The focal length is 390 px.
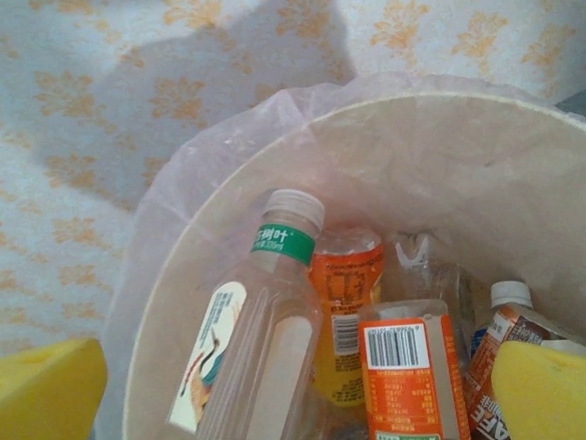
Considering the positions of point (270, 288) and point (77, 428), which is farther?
point (270, 288)

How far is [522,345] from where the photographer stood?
0.279 feet

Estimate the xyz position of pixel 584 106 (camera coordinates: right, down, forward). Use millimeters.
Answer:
(358, -139, 468)

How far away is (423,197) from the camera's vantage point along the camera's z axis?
0.28 meters

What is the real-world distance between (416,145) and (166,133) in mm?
262

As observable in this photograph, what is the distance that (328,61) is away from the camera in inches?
14.76

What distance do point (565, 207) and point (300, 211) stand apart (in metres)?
0.14

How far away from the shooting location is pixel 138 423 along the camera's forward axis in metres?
0.20

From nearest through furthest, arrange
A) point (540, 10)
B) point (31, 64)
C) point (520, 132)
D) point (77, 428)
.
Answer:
1. point (77, 428)
2. point (520, 132)
3. point (31, 64)
4. point (540, 10)

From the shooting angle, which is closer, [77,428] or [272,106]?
[77,428]

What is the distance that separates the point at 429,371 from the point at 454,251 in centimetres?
11.4

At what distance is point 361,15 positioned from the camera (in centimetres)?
34.6

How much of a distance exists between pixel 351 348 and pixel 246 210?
0.12 m

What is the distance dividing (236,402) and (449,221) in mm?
188

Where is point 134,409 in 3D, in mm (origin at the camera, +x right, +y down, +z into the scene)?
(-84, 100, 209)

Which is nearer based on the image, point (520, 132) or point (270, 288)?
point (520, 132)

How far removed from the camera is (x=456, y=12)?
0.36m

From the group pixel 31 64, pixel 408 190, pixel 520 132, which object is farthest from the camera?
pixel 31 64

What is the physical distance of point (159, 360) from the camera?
0.744 feet

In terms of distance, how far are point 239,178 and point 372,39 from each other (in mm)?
219

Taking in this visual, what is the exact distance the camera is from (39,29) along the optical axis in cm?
30.0

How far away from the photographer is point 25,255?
485 millimetres

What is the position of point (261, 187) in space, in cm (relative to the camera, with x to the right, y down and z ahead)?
(-2.0, -2.1, 25.7)
